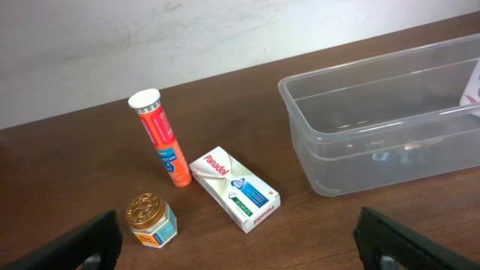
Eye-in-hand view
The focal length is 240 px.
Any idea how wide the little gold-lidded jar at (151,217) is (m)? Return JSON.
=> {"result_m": 0.057}
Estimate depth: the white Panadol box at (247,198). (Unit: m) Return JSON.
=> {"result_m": 0.267}
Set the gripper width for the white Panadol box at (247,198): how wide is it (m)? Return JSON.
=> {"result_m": 0.051}
